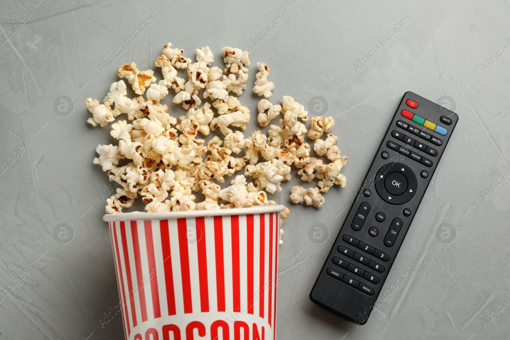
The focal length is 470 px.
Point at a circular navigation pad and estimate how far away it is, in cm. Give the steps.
Pixel: (396, 183)
Edge pixels: (379, 170), (412, 197)
Size in pixels = sqrt((412 - 379)^2 + (197 - 170)^2) = 43 px
Physical size: about 3.5 cm
Depth = focal length * physical size / size in pixels = 470 * 3.5 / 43 = 38.3 cm
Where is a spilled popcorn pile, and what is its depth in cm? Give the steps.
Pixel: (183, 148)
Edge pixels: (87, 119), (346, 156)
Size in pixels = sqrt((346 - 87)^2 + (156 - 119)^2) = 262 px
Physical size: about 21.3 cm
Depth = focal length * physical size / size in pixels = 470 * 21.3 / 262 = 38.2 cm
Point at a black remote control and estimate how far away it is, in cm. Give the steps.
Pixel: (383, 210)
Edge pixels: (336, 314), (432, 104)
Size in pixels = sqrt((432 - 336)^2 + (314 - 104)^2) = 231 px
Physical size: about 18.8 cm
Depth = focal length * physical size / size in pixels = 470 * 18.8 / 231 = 38.3 cm
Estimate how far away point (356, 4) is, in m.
0.41
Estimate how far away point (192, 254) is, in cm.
29.4
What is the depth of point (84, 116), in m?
0.40
